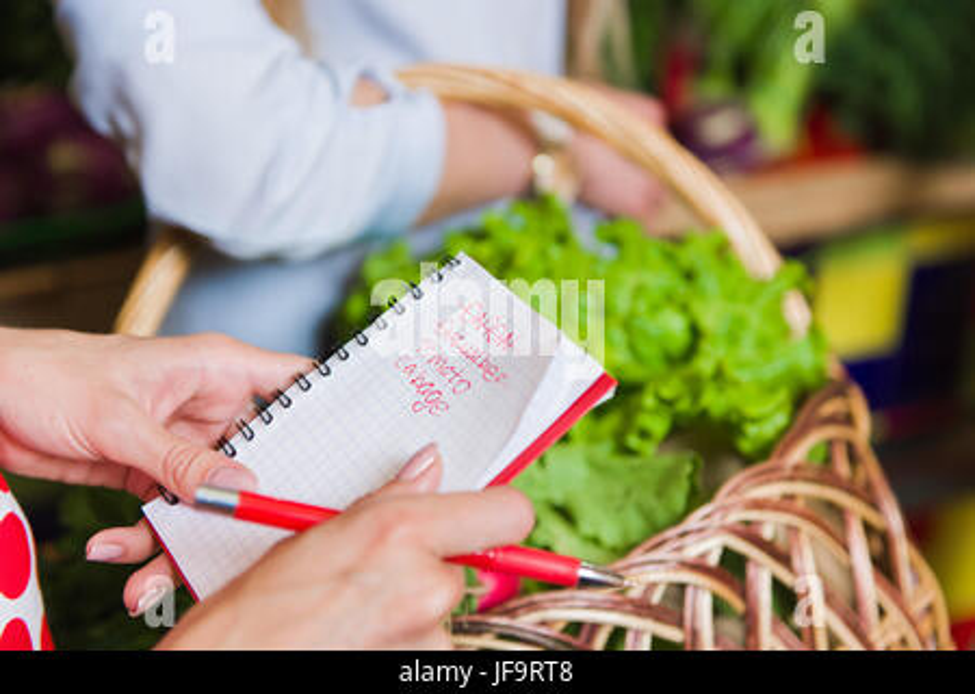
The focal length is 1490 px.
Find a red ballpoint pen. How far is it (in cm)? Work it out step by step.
Location: (477, 560)
Edges: (196, 495), (625, 582)
Apparent span = sqrt((625 - 196)^2 + (582 - 495)^2) = 438 px
Actual span ≈ 14.0 cm
Depth = focal length * actual span / apparent span = 1490 * 14.0 / 438 = 47.6 cm
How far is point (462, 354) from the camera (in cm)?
50.1
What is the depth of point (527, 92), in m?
0.681
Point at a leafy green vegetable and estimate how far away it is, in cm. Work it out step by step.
Location: (651, 354)
Edges: (456, 233), (763, 454)
Apparent span = sqrt((763 - 456)^2 + (454 - 233)^2) = 378 px
Actual span ≈ 16.8 cm
Depth = focal length * actual span / apparent span = 1490 * 16.8 / 378 = 66.2 cm
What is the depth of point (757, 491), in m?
0.571
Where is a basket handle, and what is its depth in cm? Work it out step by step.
Location: (538, 98)
Edges: (161, 235), (694, 157)
Apparent span = sqrt((694 - 161)^2 + (235 - 157)^2) = 539 px
Actual span ≈ 24.6 cm
Depth = focal length * actual span / apparent span = 1490 * 24.6 / 539 = 68.0 cm
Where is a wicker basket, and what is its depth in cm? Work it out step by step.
Location: (748, 521)
Edges: (404, 72), (878, 645)
Apparent span = sqrt((878 - 404)^2 + (645 - 72)^2) = 744 px
Actual span ≈ 28.7 cm
Depth = focal length * actual span / apparent span = 1490 * 28.7 / 744 = 57.5 cm
